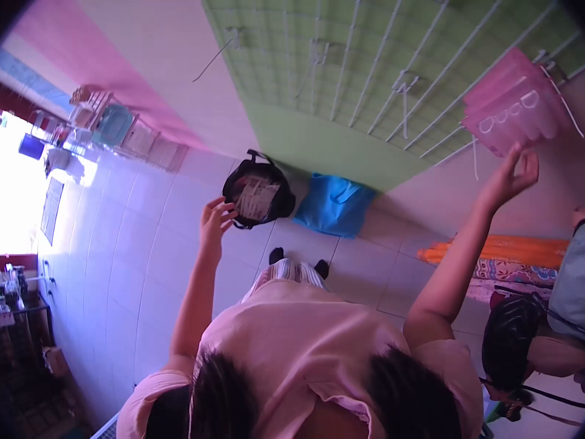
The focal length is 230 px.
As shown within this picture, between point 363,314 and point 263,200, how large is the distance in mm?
1043

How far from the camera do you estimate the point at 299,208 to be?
134.1 centimetres

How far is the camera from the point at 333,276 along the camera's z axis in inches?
50.54

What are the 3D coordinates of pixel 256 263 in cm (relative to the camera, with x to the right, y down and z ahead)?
(-21.4, 25.9, 130.8)

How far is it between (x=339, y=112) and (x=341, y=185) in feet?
1.847

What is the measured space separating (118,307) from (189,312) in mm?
1668

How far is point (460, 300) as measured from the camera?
29.1 centimetres

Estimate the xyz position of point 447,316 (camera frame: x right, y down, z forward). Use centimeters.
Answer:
(27.2, 16.8, 29.9)

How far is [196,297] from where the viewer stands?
0.382 metres

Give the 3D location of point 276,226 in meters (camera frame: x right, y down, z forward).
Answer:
(-0.096, 0.045, 1.354)

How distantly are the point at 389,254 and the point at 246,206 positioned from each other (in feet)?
2.989

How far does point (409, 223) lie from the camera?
1209mm

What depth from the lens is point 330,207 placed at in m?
1.175

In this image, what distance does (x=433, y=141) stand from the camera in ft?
1.595

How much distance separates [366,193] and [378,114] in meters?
0.614

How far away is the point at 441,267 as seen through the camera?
1.062 feet

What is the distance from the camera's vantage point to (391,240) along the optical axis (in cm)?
129.9

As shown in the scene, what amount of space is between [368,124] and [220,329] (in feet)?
1.910
